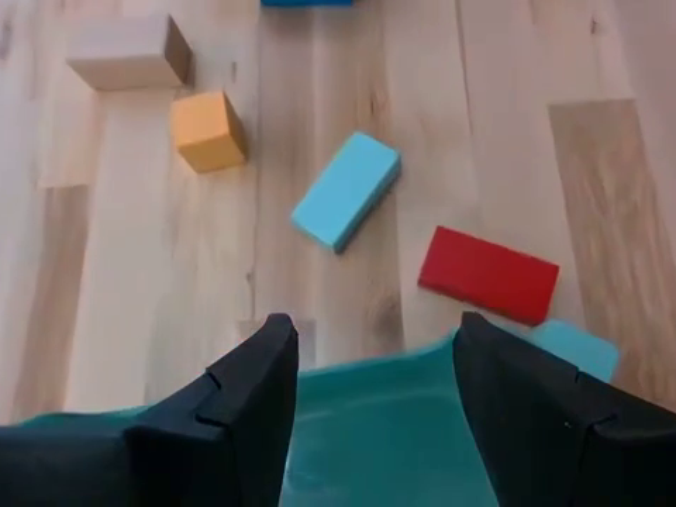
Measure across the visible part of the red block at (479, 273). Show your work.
Real size ≈ 5.9 cm
Endpoints: (427, 256), (551, 297)
Apparent size = √((551 - 427)² + (297 - 256)²) = 131 px
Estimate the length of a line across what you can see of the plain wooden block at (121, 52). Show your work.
Real size ≈ 6.8 cm
Endpoints: (66, 56), (188, 49)
Apparent size = √((188 - 66)² + (56 - 49)²) = 122 px
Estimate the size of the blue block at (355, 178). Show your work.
Real size ≈ 6.1 cm
Endpoints: (313, 237), (381, 143)
Apparent size = √((381 - 313)² + (237 - 143)²) = 116 px
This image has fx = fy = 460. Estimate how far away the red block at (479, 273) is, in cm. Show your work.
Distance from the camera = focal length × real size / apparent size = 460 × 5.9 / 131 = 20.7 cm
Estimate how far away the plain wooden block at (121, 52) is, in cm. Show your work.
Distance from the camera = focal length × real size / apparent size = 460 × 6.8 / 122 = 25.6 cm
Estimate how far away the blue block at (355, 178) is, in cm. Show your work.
Distance from the camera = focal length × real size / apparent size = 460 × 6.1 / 116 = 24.2 cm
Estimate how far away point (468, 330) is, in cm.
9.6
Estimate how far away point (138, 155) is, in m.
0.269
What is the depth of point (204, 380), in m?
0.071
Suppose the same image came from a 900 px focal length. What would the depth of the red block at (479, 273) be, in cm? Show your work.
Distance from the camera = focal length × real size / apparent size = 900 × 5.9 / 131 = 40.5 cm
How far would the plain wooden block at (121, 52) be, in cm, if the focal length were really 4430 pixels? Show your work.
Distance from the camera = focal length × real size / apparent size = 4430 × 6.8 / 122 = 246.9 cm
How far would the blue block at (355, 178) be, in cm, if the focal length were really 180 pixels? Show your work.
Distance from the camera = focal length × real size / apparent size = 180 × 6.1 / 116 = 9.5 cm
